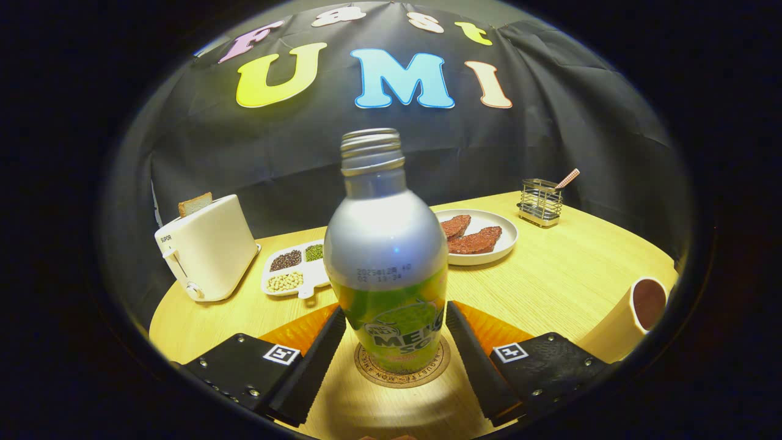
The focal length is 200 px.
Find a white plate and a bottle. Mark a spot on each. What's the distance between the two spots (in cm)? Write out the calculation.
White plate: at (484, 219), depth ≈ 41.8 cm
Bottle: at (383, 243), depth ≈ 7.9 cm
Gap in the image plane ≈ 20.3 cm
Depth gap = 41.8 − 7.9 = 33.9 cm
Distance = √(gap in the image plane² + depth gap²) = √(20.3² + 33.9²) = 39.5 cm
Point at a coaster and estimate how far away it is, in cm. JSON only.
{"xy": [435, 365], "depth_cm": 13.0}
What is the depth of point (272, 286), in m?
0.254
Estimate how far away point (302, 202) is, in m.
0.513
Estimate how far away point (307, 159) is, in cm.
47.7
